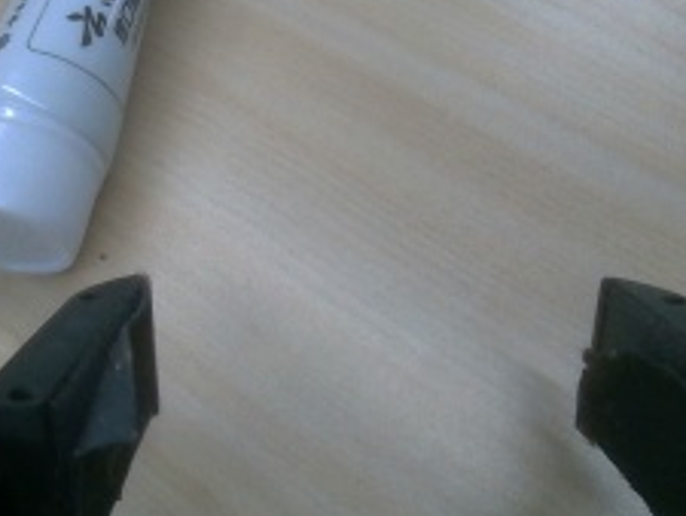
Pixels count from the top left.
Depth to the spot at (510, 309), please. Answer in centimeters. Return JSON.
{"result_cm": 12.8}
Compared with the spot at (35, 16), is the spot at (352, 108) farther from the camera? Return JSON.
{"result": true}
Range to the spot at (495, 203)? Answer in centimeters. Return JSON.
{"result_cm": 13.9}
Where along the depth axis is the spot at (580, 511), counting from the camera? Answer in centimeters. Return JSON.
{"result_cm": 11.2}
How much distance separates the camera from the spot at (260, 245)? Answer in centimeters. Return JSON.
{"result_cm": 13.4}
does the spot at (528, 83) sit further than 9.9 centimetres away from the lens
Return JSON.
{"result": true}
